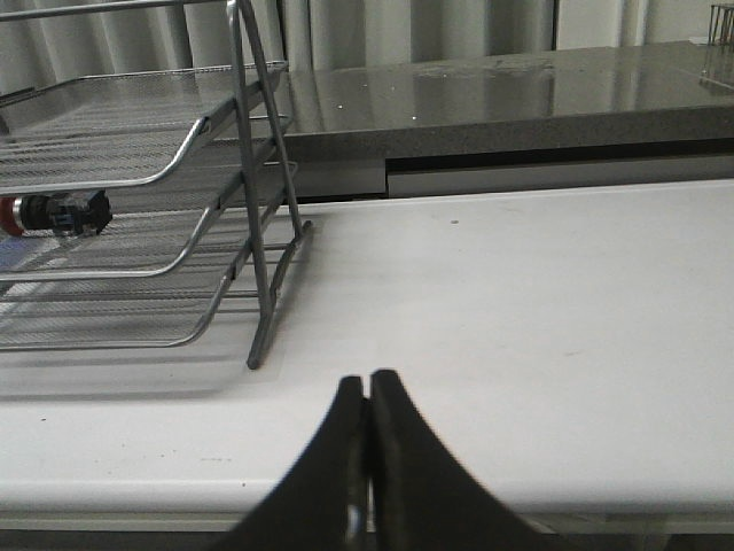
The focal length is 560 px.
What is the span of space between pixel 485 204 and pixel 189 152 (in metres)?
0.418

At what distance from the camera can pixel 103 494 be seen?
349mm

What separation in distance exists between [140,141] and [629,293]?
1.454 ft

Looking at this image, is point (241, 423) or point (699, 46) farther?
point (699, 46)

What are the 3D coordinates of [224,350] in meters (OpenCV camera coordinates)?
(-0.115, 0.073, 0.466)

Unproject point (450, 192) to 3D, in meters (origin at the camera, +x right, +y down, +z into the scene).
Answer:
(0.114, -0.092, 0.744)

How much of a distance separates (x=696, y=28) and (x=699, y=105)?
0.620 meters

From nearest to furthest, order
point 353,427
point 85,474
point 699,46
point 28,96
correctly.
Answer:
1. point 353,427
2. point 85,474
3. point 28,96
4. point 699,46

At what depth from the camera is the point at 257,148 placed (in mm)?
517

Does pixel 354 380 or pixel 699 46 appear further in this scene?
pixel 699 46

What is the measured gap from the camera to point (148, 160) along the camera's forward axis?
0.417 m

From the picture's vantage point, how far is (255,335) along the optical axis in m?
0.467

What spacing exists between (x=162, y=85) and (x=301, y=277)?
0.308 m

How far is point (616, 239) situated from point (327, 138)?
14.13 inches

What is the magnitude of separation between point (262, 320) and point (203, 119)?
0.175 m

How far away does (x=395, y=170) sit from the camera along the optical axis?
0.745 m

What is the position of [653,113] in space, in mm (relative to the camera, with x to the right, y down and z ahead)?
(344, -177, 677)

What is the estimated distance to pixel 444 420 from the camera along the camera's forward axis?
374 mm

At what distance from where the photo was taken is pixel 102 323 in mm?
516

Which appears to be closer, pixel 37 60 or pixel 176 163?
pixel 176 163

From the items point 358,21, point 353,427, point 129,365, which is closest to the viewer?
point 353,427

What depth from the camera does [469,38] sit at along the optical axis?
1.241 m

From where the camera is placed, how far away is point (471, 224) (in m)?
0.652
